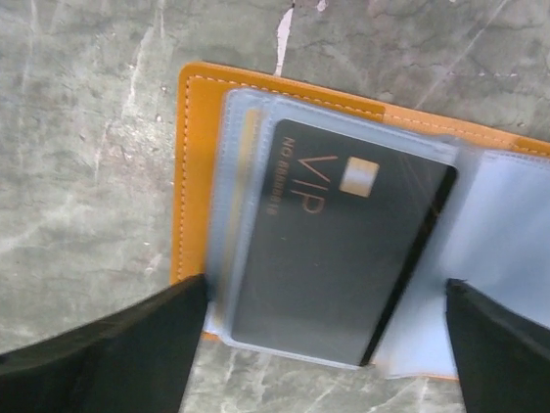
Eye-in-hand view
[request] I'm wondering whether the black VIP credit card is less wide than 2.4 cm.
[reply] No
